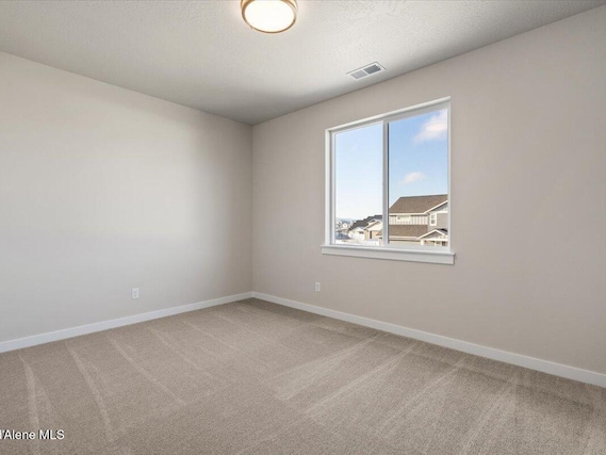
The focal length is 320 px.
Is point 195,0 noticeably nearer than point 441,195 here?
Yes

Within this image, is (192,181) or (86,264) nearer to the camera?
(86,264)

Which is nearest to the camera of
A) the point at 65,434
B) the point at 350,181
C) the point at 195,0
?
the point at 65,434

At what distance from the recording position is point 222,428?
176 centimetres

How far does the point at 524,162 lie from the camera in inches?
102

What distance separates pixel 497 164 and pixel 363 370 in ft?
6.69

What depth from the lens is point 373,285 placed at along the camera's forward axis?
353 cm

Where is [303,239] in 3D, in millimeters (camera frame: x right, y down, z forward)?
(-5, 160, 4283)

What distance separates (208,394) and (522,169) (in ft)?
9.60

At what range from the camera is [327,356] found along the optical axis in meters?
2.75

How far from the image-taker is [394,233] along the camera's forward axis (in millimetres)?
3493

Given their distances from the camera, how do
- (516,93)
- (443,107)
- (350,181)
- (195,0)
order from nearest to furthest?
(195,0), (516,93), (443,107), (350,181)

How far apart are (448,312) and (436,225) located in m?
0.84

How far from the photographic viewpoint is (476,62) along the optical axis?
111 inches

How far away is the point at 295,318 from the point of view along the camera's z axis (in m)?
3.89

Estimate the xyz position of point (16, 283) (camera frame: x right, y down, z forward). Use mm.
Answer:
(-2659, 524, 2853)

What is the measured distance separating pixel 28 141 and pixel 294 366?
3200 millimetres

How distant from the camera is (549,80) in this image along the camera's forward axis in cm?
248

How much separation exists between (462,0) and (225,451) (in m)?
3.14

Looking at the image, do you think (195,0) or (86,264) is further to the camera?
(86,264)

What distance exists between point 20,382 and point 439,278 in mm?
3494

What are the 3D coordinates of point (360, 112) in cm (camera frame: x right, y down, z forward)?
(66, -132, 364)

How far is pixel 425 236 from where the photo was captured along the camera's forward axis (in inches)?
129
